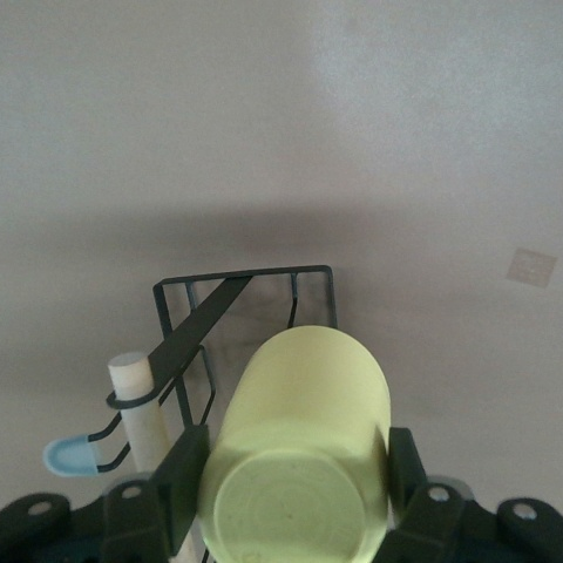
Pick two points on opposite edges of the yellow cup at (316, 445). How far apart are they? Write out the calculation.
Actual size ≈ 5.2 cm
Edges: (216, 442), (386, 448)
Size in the image = √((386 - 216)² + (448 - 442)²) = 170 px
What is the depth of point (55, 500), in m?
0.11
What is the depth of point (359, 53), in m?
0.29
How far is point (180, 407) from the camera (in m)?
0.35
